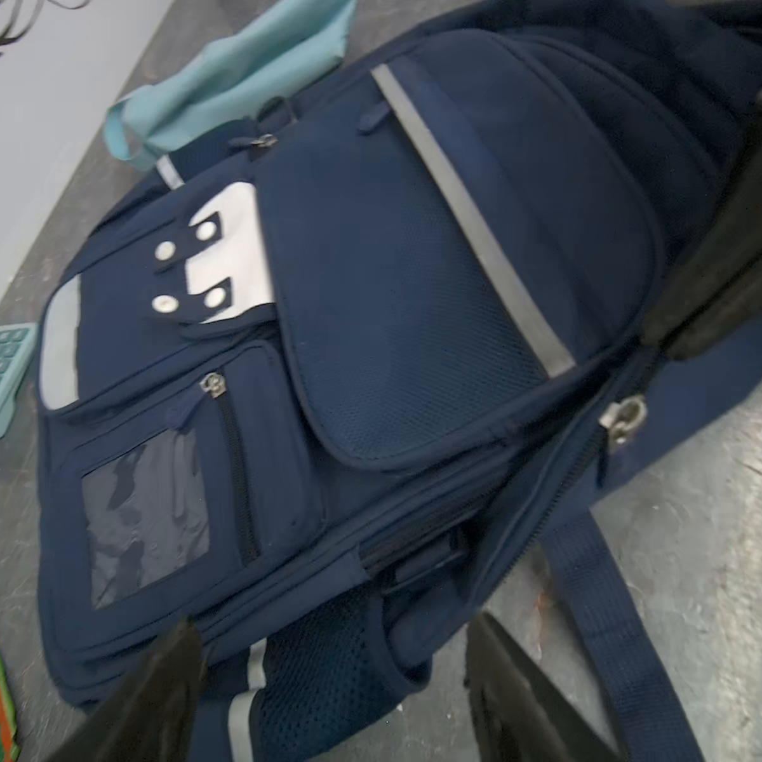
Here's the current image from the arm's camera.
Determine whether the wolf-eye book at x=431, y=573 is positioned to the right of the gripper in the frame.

Not found.

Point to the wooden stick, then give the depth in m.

Wooden stick not visible.

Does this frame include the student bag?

Yep.

